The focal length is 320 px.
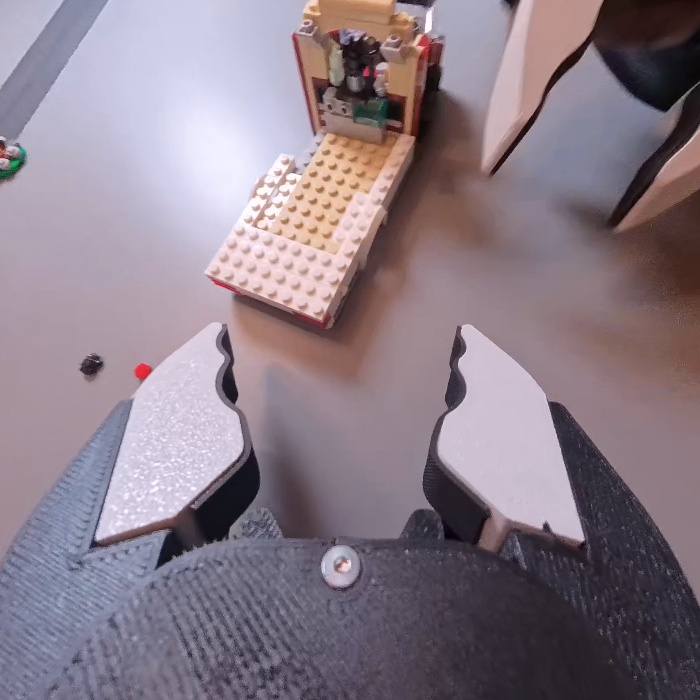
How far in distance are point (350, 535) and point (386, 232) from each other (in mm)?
150

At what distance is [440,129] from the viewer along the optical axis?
19.7cm

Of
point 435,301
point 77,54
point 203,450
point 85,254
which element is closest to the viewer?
point 203,450

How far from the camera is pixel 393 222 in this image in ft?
0.59

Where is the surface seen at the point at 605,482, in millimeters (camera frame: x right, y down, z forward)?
(52, 27, 68)

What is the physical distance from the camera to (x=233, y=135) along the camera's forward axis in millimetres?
212

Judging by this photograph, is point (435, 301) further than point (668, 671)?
Yes

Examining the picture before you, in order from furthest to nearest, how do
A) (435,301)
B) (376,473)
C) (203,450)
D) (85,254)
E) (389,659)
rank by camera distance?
(85,254) > (435,301) > (376,473) > (203,450) > (389,659)

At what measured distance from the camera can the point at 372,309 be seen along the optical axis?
0.544ft

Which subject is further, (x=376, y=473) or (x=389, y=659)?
(x=376, y=473)

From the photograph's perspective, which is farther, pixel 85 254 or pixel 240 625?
pixel 85 254

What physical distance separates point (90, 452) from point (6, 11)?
46.9cm

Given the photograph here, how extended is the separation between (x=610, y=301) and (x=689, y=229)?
0.192ft

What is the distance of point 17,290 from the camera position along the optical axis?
18.9 cm

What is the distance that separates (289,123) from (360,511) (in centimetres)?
23.4

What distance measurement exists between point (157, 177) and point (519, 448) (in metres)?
0.25

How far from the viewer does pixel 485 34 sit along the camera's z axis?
0.22 meters

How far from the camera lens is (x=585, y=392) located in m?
0.14

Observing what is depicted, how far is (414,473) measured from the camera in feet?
0.46

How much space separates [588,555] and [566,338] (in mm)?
120

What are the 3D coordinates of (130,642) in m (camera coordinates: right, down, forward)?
(-0.029, 0.038, 0.042)

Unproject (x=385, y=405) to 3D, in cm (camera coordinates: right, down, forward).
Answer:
(1.6, 2.5, 15.1)

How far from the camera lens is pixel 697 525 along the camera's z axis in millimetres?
127
